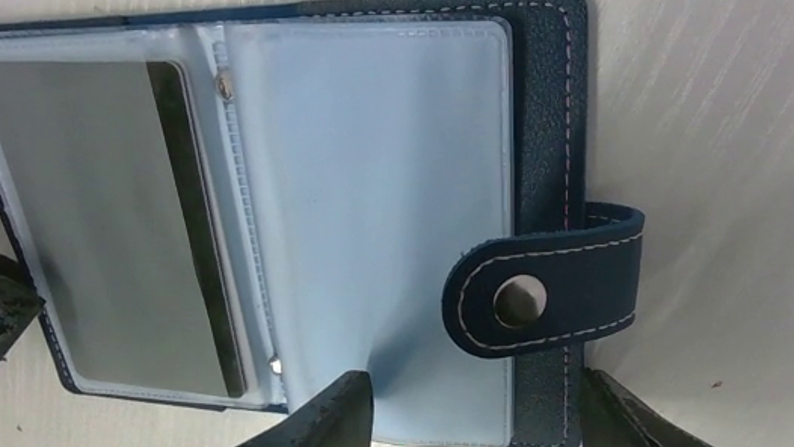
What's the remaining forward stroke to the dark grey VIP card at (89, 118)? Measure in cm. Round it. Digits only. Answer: 5
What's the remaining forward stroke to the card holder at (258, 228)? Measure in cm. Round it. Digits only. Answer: 3
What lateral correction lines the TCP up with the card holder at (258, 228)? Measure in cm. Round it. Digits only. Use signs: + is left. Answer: 5
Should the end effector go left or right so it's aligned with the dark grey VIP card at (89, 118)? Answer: left
